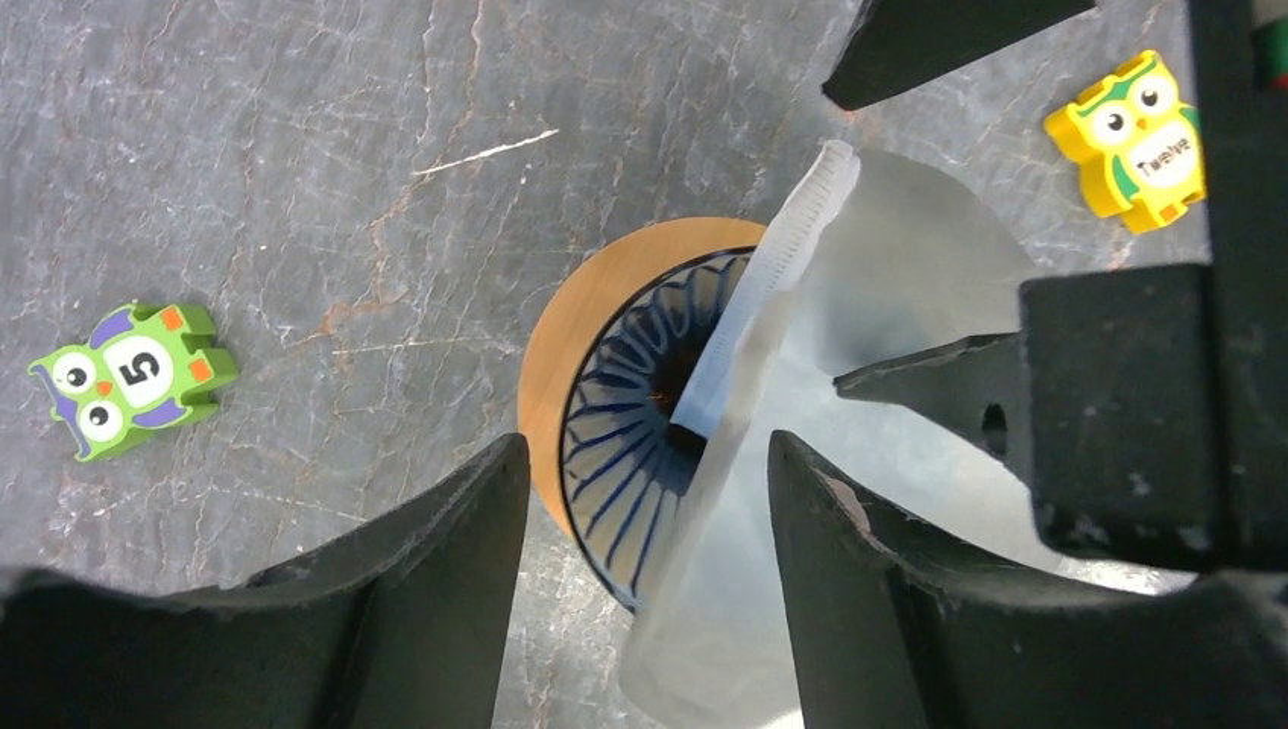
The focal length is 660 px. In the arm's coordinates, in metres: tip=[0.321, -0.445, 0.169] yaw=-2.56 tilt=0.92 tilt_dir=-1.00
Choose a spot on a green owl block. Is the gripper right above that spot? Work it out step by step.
Green owl block: pixel (131, 380)
Going straight down, the gripper lands at: (648, 418)
Error right in the picture: about -0.221 m
Error up in the picture: about 0.019 m
Picture right, in the arm's axes = (cos(yaw), sin(yaw)) = (cos(-2.56), sin(-2.56)) = (-0.836, -0.549)
Picture up, in the arm's axes = (-sin(yaw), cos(yaw)) = (0.549, -0.836)
Move = error right * picture right + error up * picture up = -0.221 * (-0.836, -0.549) + 0.019 * (0.549, -0.836) = (0.195, 0.105) m
Target = tip + move = (0.321, -0.445) + (0.195, 0.105) = (0.516, -0.340) m
Length of the move = sqrt(0.195^2 + 0.105^2) = 0.221 m
Lined up (within 0.02 m)? 0.221 >= 0.02, so no
